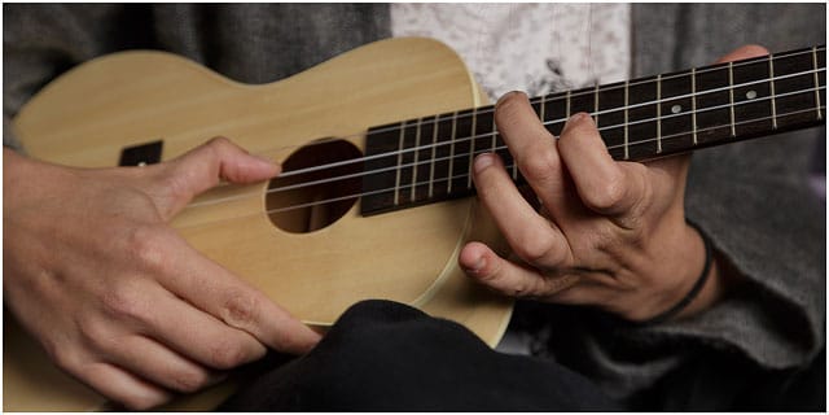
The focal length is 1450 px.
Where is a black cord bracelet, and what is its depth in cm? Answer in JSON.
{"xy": [696, 284], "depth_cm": 93.8}
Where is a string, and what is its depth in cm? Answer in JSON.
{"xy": [461, 178], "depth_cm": 86.1}
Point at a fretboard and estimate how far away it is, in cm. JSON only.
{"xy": [617, 117], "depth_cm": 82.5}
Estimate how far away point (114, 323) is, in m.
0.877
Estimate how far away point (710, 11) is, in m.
1.020
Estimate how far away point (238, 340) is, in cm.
86.0
